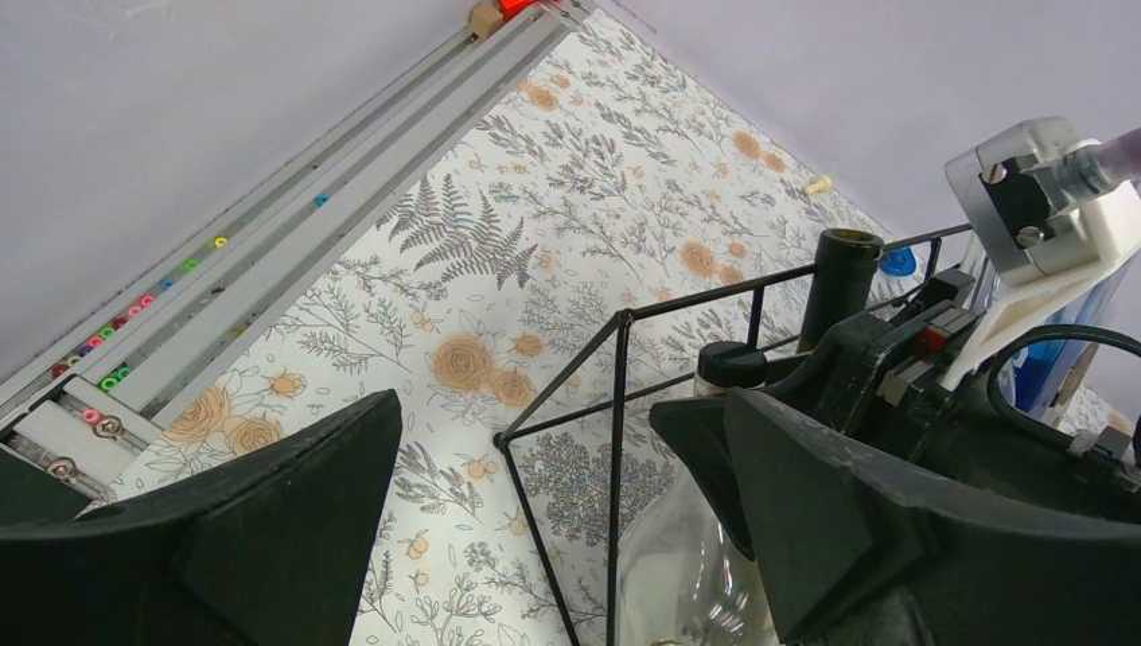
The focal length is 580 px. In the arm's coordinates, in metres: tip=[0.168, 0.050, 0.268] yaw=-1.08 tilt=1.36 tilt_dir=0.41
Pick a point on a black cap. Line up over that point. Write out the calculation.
Black cap: at (731, 362)
Spot straight below the gripper: (411, 532)
Offset right in the picture ≈ 0.092 m
Offset up in the picture ≈ 0.045 m
Picture right, in the arm's axes = (cos(yaw), sin(yaw)) = (cos(-1.08), sin(-1.08)) = (0.471, -0.882)
Picture up, in the arm's axes = (-sin(yaw), cos(yaw)) = (0.882, 0.471)
Move = offset right × picture right + offset up × picture up = 0.092 × (0.471, -0.882) + 0.045 × (0.882, 0.471) = (0.083, -0.060) m
New position = tip + move = (0.168, 0.050) + (0.083, -0.060) = (0.251, -0.010) m
Distance to move = √(0.083² + (-0.060)²) = 0.102 m
Lined up already (within 0.02 m)? 0.102 ≥ 0.02, so no
